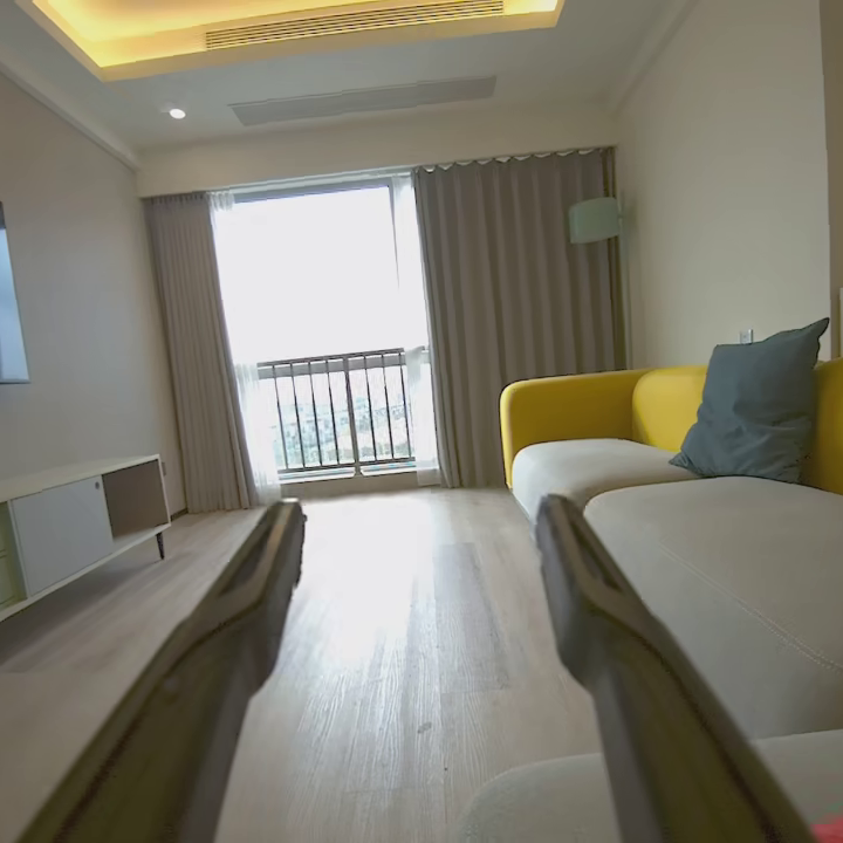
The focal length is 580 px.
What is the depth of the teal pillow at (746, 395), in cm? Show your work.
Real size: about 30.5 cm
Opposite edges: (704, 389), (817, 405)
Size in the image = sqrt((817 - 704)^2 + (405 - 389)^2) = 114 px
Distance = focal length * real size / size in the image = 580 * 30.5 / 114 = 155.2 cm
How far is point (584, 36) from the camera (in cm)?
264.3
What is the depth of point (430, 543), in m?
2.285
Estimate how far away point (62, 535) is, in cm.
180.0
